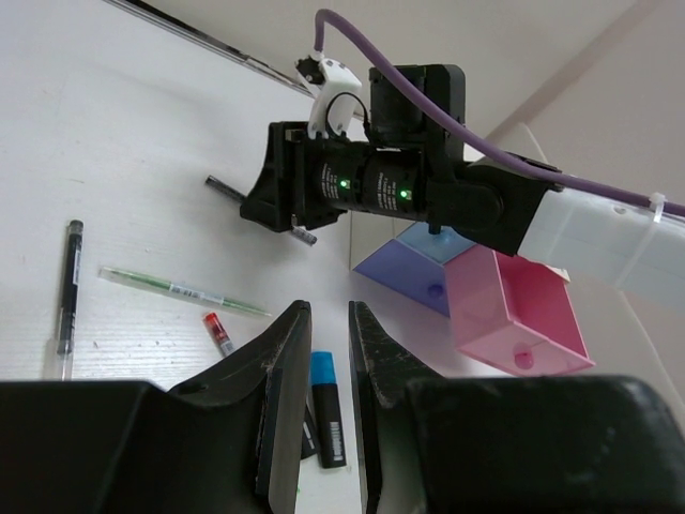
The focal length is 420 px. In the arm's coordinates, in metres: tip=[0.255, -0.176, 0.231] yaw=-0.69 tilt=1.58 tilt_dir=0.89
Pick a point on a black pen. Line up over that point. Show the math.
Black pen: at (75, 232)
Going straight down, the gripper lands at: (144, 451)
Error right in the picture ≈ -0.099 m
Error up in the picture ≈ 0.143 m
Picture right, in the arm's axes = (cos(yaw), sin(yaw)) = (cos(-0.69), sin(-0.69)) = (0.771, -0.637)
Picture up, in the arm's axes = (-sin(yaw), cos(yaw)) = (0.637, 0.771)
Move = error right × picture right + error up × picture up = -0.099 × (0.771, -0.637) + 0.143 × (0.637, 0.771) = (0.015, 0.173) m
New position = tip + move = (0.255, -0.176) + (0.015, 0.173) = (0.270, -0.003) m
Length of the move = √(0.015² + 0.173²) = 0.174 m
Lined up before moving (within 0.02 m)? 0.174 ≥ 0.02, so no
